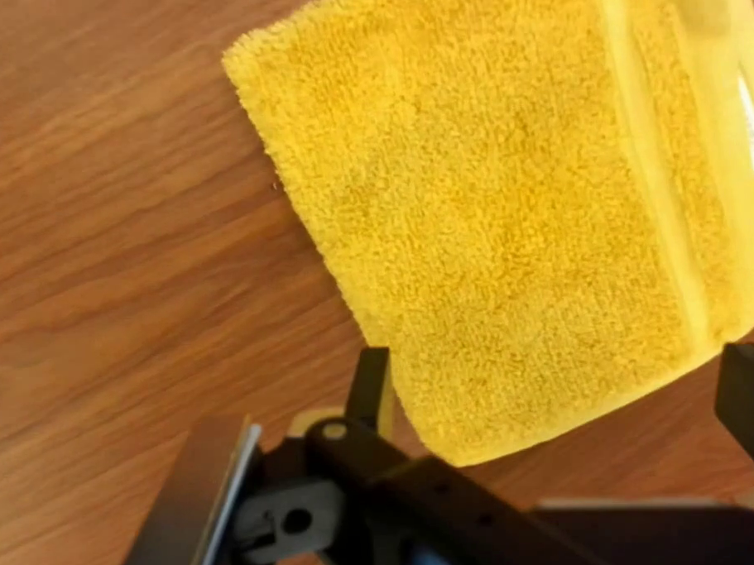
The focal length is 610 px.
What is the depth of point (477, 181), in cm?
23.6
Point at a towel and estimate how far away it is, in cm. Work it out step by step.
Position in the image: (506, 141)
Edge pixels: (330, 271), (752, 62)
Size in the image = sqrt((752 - 330)^2 + (271 - 62)^2) = 471 px
Physical size ≈ 18.2 cm
Distance from the camera = focal length * physical size / size in the image = 610 * 18.2 / 471 = 23.6 cm
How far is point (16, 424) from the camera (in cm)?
25.4
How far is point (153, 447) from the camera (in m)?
0.266
